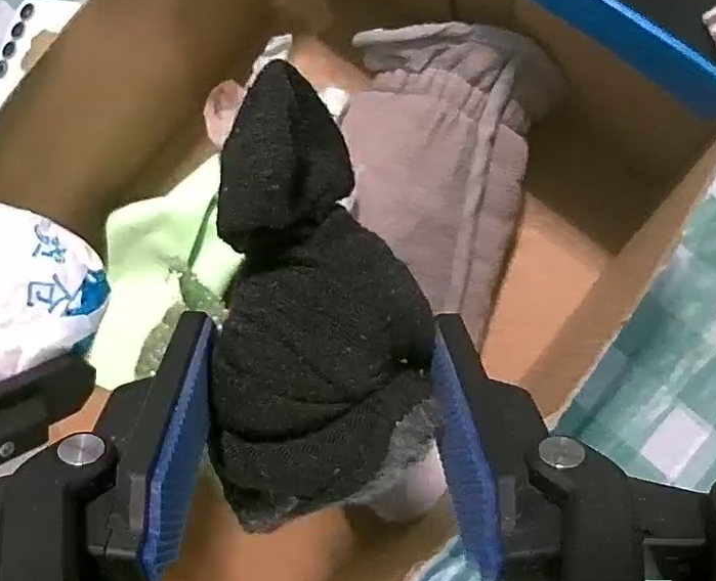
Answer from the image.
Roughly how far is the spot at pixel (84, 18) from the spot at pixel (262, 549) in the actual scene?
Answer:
0.256 meters
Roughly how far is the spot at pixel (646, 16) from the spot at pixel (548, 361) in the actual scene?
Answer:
0.421 meters
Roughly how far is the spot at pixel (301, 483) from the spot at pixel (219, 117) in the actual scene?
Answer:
0.224 meters
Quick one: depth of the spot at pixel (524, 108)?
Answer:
0.247 meters
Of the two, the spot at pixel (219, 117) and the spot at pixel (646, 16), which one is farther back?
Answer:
the spot at pixel (646, 16)
